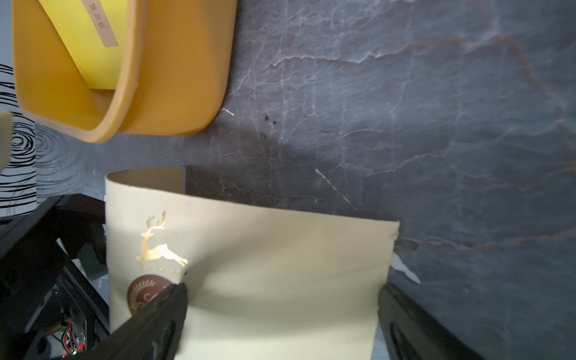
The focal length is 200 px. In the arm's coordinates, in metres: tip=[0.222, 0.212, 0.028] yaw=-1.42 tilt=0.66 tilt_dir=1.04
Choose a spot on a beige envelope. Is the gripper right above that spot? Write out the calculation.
Beige envelope: at (265, 264)
Spot straight below the gripper: (283, 294)
Gap right in the picture ≈ -0.006 m
Gap up in the picture ≈ 0.015 m
Picture right, in the arm's axes = (cos(yaw), sin(yaw)) = (cos(-1.42), sin(-1.42)) = (0.150, -0.989)
Picture up, in the arm's axes = (-sin(yaw), cos(yaw)) = (0.989, 0.150)
Move = gap right * picture right + gap up * picture up = -0.006 * (0.150, -0.989) + 0.015 * (0.989, 0.150) = (0.014, 0.008) m
Goal = tip + move = (0.222, 0.212) + (0.014, 0.008) = (0.236, 0.220) m
Length of the move = sqrt(0.014^2 + 0.008^2) = 0.016 m
Lined up (within 0.02 m)? 0.016 < 0.02, so yes
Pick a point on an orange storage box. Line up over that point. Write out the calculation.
Orange storage box: at (175, 77)
Spot straight below the gripper: (283, 294)
Gap right in the picture ≈ -0.061 m
Gap up in the picture ≈ 0.099 m
Picture right, in the arm's axes = (cos(yaw), sin(yaw)) = (cos(-1.42), sin(-1.42)) = (0.150, -0.989)
Picture up, in the arm's axes = (-sin(yaw), cos(yaw)) = (0.989, 0.150)
Move = gap right * picture right + gap up * picture up = -0.061 * (0.150, -0.989) + 0.099 * (0.989, 0.150) = (0.089, 0.075) m
Goal = tip + move = (0.222, 0.212) + (0.089, 0.075) = (0.311, 0.287) m
Length of the move = sqrt(0.089^2 + 0.075^2) = 0.116 m
Lined up already (within 0.02 m)? 0.116 >= 0.02, so no
